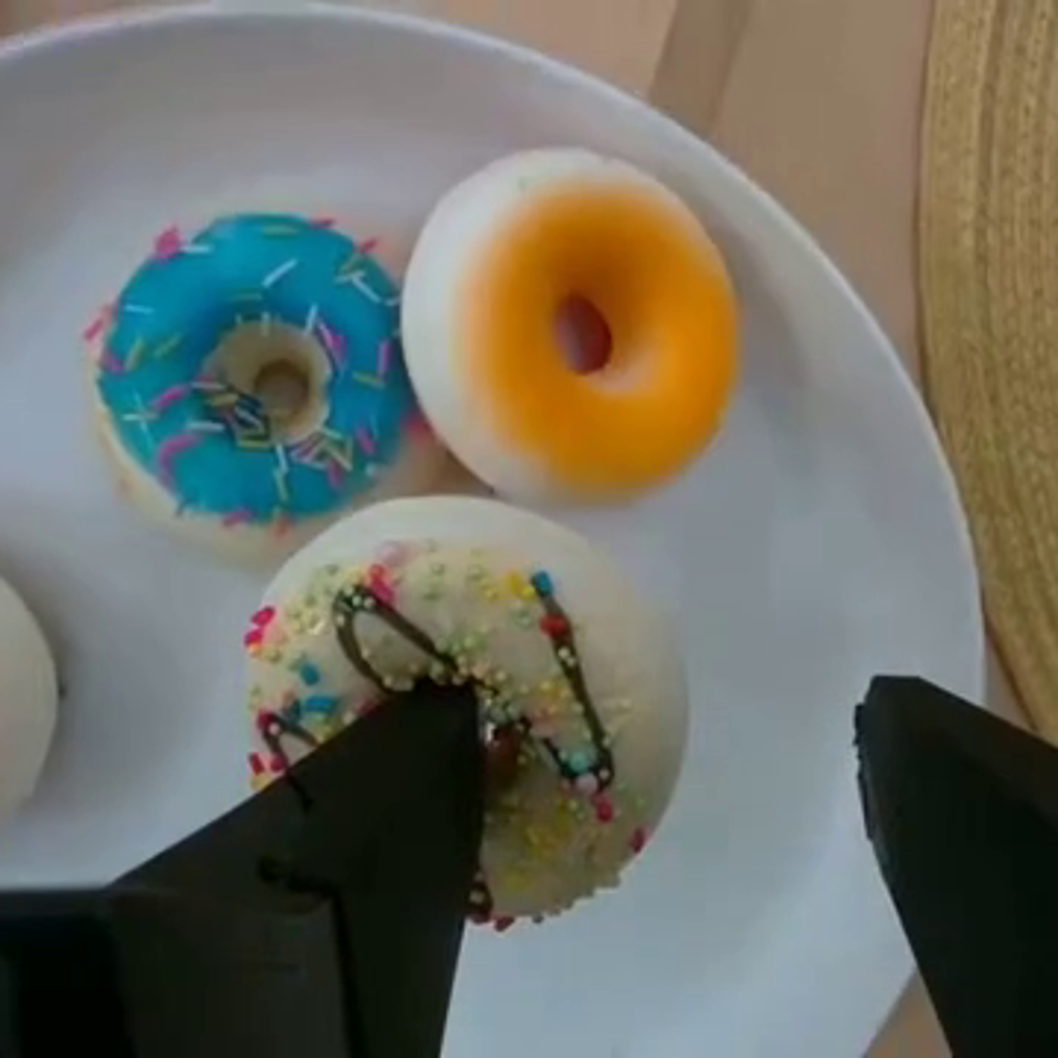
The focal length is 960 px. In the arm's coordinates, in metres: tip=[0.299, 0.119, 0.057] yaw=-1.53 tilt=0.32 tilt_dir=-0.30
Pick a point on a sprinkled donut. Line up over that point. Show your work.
Sprinkled donut: at (486, 692)
Going straight down, the gripper lands at: (683, 704)
Gap right in the picture ≈ -0.023 m
Gap up in the picture ≈ 0.005 m
Picture right, in the arm's axes = (cos(yaw), sin(yaw)) = (cos(-1.53), sin(-1.53)) = (0.041, -0.999)
Picture up, in the arm's axes = (-sin(yaw), cos(yaw)) = (0.999, 0.041)
Move = gap right × picture right + gap up × picture up = -0.023 × (0.041, -0.999) + 0.005 × (0.999, 0.041) = (0.004, 0.023) m
Goal = tip + move = (0.299, 0.119) + (0.004, 0.023) = (0.303, 0.142) m
Distance to move = √(0.004² + 0.023²) = 0.023 m
Lined up before moving (within 0.02 m)? 0.023 ≥ 0.02, so no
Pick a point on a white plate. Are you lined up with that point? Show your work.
White plate: at (827, 530)
Going straight down, the gripper lands at: (683, 704)
Gap right in the picture ≈ 0.033 m
Gap up in the picture ≈ 0.019 m
Picture right, in the arm's axes = (cos(yaw), sin(yaw)) = (cos(-1.53), sin(-1.53)) = (0.041, -0.999)
Picture up, in the arm's axes = (-sin(yaw), cos(yaw)) = (0.999, 0.041)
Move = gap right × picture right + gap up × picture up = 0.033 × (0.041, -0.999) + 0.019 × (0.999, 0.041) = (0.020, -0.032) m
Goal = tip + move = (0.299, 0.119) + (0.020, -0.032) = (0.319, 0.087) m
Distance to move = √(0.020² + (-0.032)²) = 0.038 m
Lined up (within 0.02 m)? 0.038 ≥ 0.02, so no
